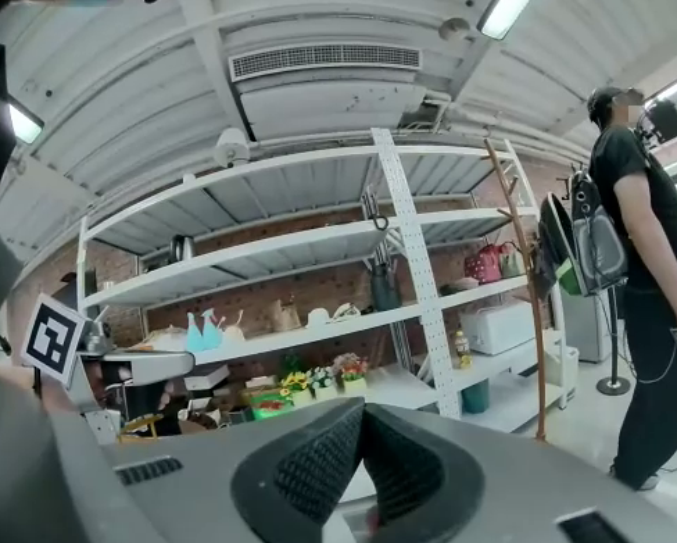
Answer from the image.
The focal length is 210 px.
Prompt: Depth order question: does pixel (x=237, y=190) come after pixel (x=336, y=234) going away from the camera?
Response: Yes

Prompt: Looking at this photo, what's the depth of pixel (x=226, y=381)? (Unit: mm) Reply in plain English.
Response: Close to 1282 mm.

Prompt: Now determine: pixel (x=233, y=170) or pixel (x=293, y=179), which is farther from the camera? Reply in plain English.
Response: I think pixel (x=293, y=179).

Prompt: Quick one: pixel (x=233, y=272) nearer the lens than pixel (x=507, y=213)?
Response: No

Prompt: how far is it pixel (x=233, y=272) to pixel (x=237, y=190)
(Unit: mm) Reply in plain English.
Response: Approximately 475 mm.

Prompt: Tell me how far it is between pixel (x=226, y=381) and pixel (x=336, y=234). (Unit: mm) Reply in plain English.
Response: approx 1249 mm

